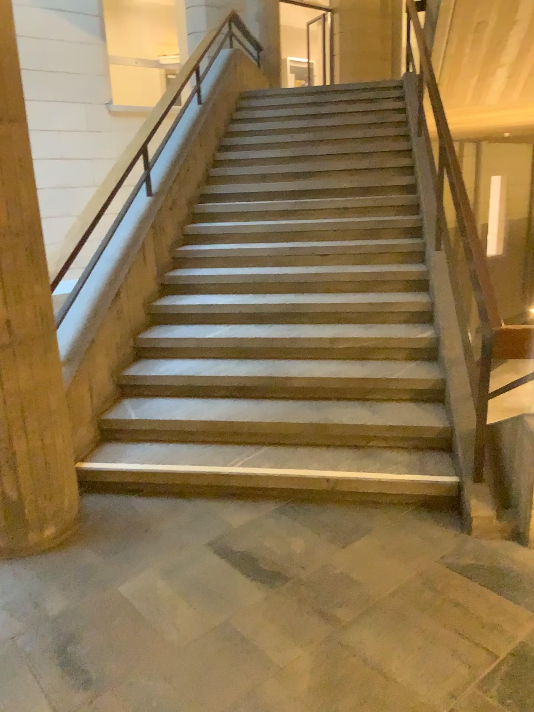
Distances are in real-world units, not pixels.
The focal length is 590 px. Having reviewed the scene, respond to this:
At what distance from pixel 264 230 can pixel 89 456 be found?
2329 mm

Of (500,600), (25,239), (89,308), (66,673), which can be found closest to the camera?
(66,673)

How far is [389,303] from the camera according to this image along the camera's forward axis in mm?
3953

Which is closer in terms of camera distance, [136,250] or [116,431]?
[116,431]

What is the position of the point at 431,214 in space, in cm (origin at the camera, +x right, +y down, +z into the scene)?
(114, -92, 408)

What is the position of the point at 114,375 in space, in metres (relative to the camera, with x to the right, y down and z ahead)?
(-0.93, 0.17, 3.62)

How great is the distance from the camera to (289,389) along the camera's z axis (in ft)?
11.4

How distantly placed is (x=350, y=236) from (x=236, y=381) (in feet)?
5.39

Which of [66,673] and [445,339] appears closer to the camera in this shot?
[66,673]

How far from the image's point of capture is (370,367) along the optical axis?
3.54m

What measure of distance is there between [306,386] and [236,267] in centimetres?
135

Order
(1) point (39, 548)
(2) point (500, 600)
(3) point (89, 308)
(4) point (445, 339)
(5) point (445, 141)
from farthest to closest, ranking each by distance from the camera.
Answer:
(5) point (445, 141), (4) point (445, 339), (3) point (89, 308), (1) point (39, 548), (2) point (500, 600)

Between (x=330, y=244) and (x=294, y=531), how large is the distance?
8.02ft

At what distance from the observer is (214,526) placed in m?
2.76

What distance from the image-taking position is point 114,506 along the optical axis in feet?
9.66

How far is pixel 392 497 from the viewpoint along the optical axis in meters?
2.88

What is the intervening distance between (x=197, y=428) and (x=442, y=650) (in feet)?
5.68

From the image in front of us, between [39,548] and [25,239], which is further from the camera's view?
[39,548]

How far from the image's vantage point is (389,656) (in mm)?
1951

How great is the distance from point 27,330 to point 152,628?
1267 mm

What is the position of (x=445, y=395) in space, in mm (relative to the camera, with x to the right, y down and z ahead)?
(1010, 264, 3338)

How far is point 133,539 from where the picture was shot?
2.66m

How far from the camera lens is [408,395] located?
3.39 meters
